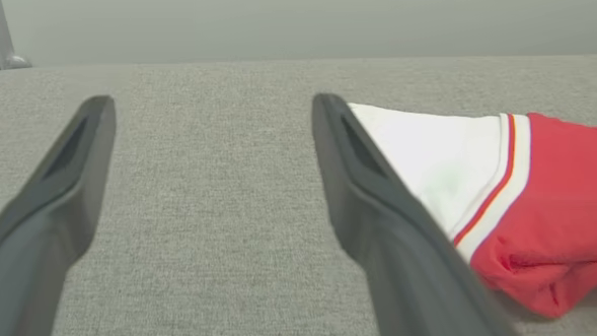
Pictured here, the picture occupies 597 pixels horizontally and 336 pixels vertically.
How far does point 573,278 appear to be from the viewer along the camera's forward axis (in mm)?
261

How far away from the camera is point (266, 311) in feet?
0.820

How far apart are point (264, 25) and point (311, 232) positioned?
1.472 ft

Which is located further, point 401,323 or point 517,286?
point 517,286

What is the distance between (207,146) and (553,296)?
202mm

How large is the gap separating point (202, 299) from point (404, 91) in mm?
246

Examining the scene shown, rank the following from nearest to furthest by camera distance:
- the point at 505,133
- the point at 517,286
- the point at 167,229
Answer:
the point at 517,286 → the point at 167,229 → the point at 505,133

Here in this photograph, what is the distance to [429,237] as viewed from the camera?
78mm

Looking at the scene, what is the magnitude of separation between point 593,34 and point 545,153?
48.0 cm

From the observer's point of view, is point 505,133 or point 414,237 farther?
point 505,133

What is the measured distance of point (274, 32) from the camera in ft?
2.217

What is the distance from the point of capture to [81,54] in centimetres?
67.2

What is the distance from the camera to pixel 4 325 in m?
0.060

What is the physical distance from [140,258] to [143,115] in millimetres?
137

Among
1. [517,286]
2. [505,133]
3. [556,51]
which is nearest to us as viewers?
[517,286]

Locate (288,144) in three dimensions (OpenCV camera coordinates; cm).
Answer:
(-0.7, -1.6, 34.4)

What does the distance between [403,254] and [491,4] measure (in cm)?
68.5

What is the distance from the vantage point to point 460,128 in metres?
0.368

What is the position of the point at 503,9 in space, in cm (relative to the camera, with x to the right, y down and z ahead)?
(26.7, -21.0, 68.6)

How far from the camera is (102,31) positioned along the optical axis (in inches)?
25.67

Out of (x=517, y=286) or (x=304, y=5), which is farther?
(x=304, y=5)

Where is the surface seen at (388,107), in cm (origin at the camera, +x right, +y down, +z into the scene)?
(6.6, -4.7, 38.8)

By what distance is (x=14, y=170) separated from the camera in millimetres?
304
